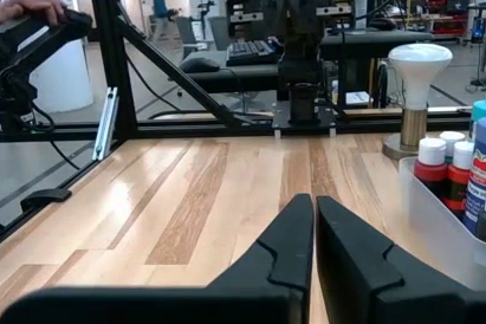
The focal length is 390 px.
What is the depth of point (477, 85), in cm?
401.3
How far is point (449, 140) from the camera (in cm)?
41.5
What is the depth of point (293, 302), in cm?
3.8
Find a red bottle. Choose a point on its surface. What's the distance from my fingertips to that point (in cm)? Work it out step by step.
Where the fingertips would meet: at (316, 211), depth ≈ 10.9 cm
Red bottle: at (432, 167), depth ≈ 40.6 cm
Forward = object depth - fingertip depth = 40.6 - 10.9 = 29.7 cm
Right of the fingertips ≈ 15.1 cm
Down from the fingertips ≈ 0.4 cm
Straight-line distance = √(forward² + right² + down²) = √(29.7² + 15.1² + 0.4²) = 33.3 cm
